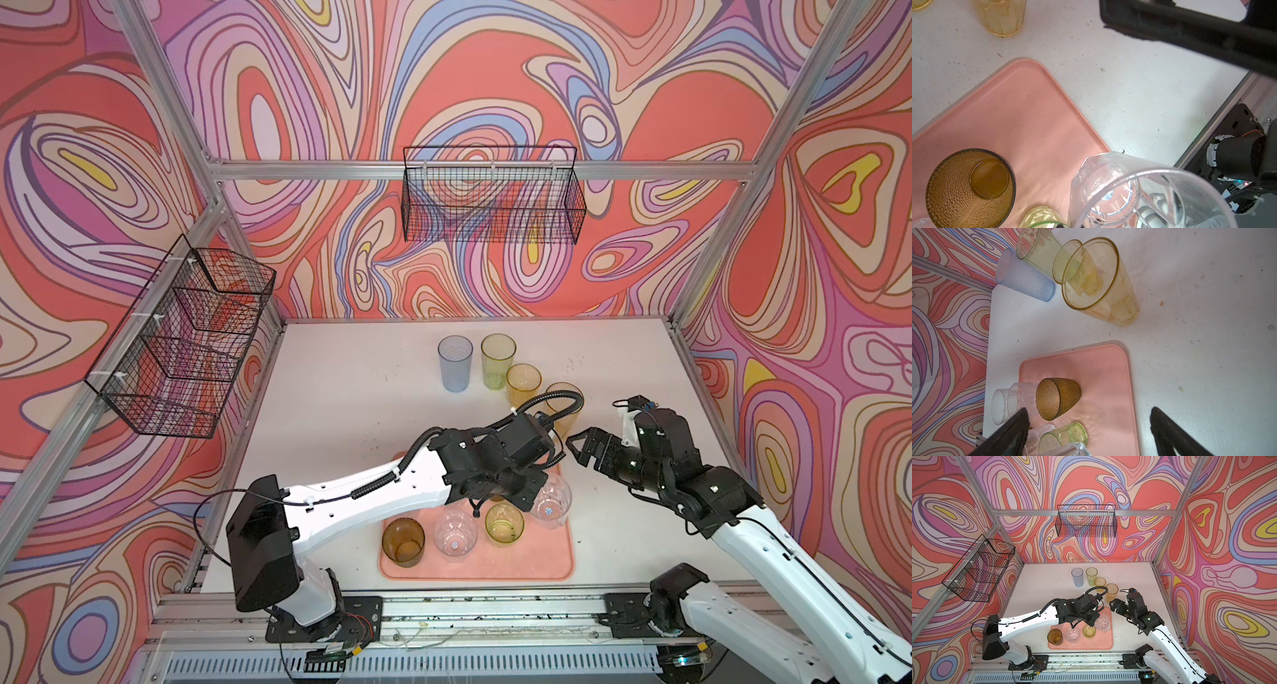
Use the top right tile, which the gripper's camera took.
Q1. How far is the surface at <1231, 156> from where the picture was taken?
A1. 290mm

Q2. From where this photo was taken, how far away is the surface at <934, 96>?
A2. 213mm

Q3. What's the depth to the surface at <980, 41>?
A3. 244mm

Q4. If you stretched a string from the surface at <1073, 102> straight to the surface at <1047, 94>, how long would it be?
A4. 37mm

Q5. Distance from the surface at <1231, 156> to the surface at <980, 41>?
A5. 381mm

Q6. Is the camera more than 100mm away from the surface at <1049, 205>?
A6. yes

